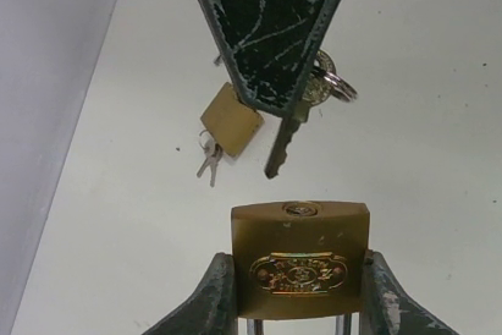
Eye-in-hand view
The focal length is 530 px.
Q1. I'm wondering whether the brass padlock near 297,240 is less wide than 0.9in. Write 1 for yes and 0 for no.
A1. 0

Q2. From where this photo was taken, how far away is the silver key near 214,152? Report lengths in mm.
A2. 557mm

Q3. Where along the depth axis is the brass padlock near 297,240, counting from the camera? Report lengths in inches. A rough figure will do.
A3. 5in

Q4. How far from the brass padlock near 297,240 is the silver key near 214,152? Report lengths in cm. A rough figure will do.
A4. 43cm

